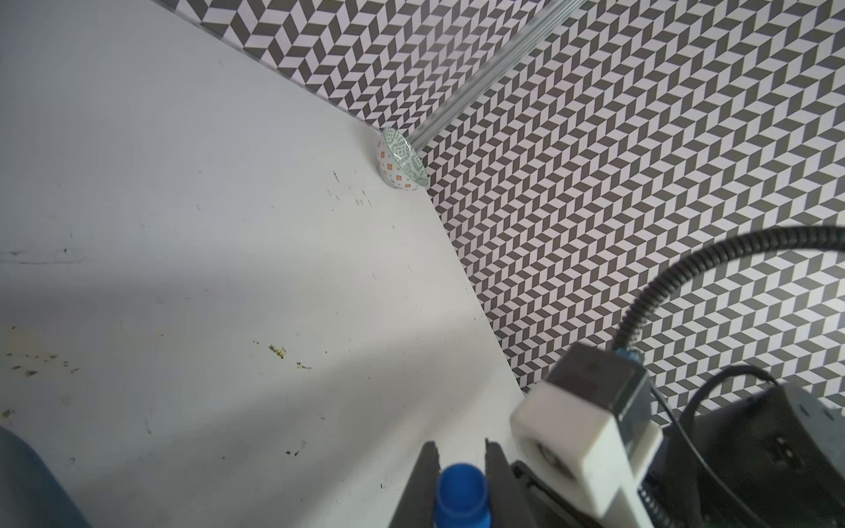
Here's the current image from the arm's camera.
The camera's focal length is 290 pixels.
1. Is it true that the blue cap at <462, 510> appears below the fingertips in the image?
yes
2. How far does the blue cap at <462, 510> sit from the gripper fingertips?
roughly 2.4 centimetres
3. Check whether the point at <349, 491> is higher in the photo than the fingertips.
no
